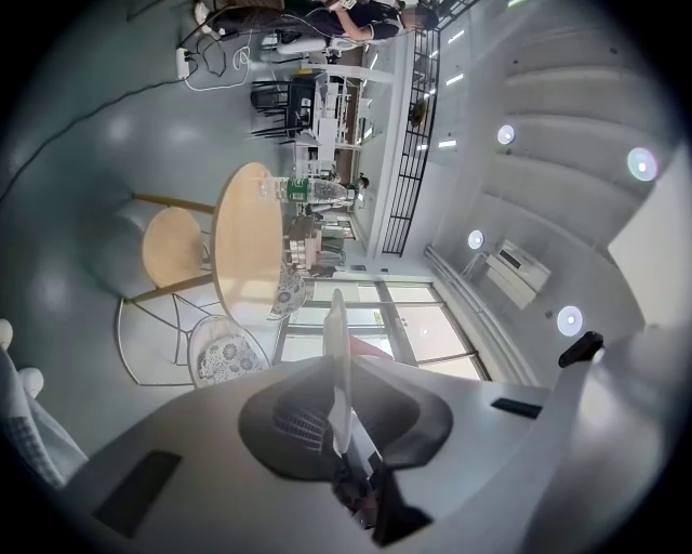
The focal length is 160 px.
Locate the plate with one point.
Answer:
(337,368)

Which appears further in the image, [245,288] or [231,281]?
[245,288]

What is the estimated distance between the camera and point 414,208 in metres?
4.475

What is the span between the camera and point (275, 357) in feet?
8.970

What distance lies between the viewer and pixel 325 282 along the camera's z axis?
4330 millimetres

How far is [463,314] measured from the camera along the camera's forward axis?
337.2cm

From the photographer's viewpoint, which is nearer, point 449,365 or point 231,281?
point 231,281

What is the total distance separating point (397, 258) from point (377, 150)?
10.763 ft

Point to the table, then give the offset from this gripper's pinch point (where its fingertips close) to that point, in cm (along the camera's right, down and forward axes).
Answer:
(247,242), offset (-27.5, -15.3, 30.5)

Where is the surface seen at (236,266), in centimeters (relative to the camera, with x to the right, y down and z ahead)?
(-26.5, -2.9, 36.6)

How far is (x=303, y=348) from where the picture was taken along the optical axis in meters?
2.936

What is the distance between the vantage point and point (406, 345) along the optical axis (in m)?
2.937

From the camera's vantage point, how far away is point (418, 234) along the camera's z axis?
16.213ft

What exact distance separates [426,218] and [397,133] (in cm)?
260.7

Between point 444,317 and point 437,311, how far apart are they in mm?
256

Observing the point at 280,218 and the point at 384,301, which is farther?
the point at 384,301

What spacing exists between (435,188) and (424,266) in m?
2.429

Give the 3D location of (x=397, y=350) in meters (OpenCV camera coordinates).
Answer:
(1.055, 1.378, 2.905)

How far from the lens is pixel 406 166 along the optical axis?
150.95 inches
